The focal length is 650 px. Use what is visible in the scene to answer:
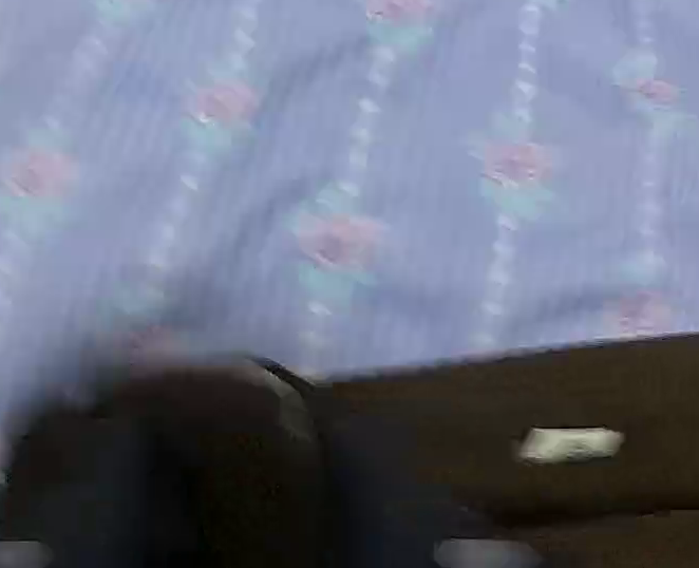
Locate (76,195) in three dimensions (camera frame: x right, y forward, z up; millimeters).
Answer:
(-84, 187, 27)

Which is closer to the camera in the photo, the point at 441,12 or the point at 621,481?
the point at 621,481

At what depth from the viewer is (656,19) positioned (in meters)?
0.228

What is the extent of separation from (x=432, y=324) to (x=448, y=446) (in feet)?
0.137

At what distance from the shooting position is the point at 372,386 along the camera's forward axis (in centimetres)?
17.3

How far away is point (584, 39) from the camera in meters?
0.219

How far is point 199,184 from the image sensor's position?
192 millimetres

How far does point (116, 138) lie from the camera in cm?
19.3

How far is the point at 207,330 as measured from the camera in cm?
18.3

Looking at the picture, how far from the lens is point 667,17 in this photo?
0.755 ft

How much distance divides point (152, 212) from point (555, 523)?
14.6cm

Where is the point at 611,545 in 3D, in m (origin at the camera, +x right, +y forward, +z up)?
(0.075, 0.160, -0.071)

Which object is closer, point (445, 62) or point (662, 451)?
point (662, 451)

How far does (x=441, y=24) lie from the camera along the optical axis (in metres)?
0.213

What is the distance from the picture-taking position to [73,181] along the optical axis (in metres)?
0.188

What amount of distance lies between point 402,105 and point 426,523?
5.93 inches

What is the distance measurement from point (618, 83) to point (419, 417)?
144 mm

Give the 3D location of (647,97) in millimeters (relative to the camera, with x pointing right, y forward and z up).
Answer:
(113, 218, 67)

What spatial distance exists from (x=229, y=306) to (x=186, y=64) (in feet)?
0.269
